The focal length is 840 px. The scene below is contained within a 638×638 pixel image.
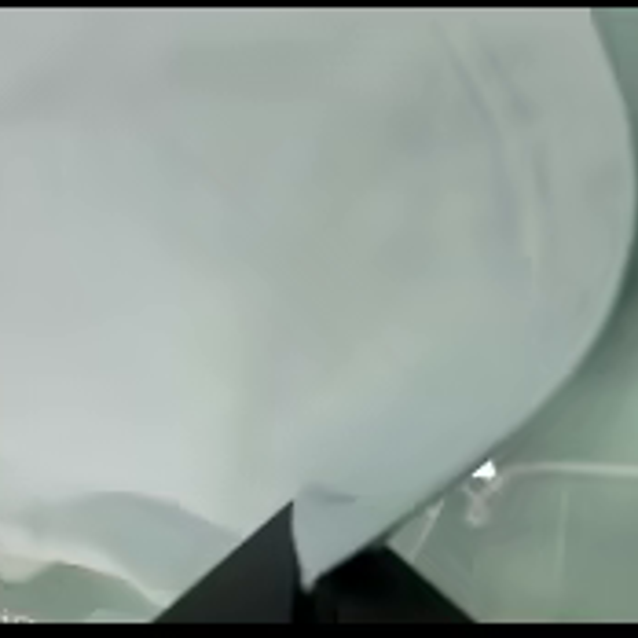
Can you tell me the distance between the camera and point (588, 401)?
0.183 m

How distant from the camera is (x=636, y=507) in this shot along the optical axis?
189 millimetres

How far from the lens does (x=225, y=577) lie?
0.481 ft

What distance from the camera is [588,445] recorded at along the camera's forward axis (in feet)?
0.617

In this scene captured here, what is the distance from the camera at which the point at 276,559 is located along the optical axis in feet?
0.509

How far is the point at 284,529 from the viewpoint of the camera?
0.564ft

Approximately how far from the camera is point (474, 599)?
9.15 inches

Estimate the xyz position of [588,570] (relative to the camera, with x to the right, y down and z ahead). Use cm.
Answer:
(6.6, 6.2, 20.6)

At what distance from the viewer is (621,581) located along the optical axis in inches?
7.94

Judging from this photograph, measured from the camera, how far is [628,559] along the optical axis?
0.197 meters
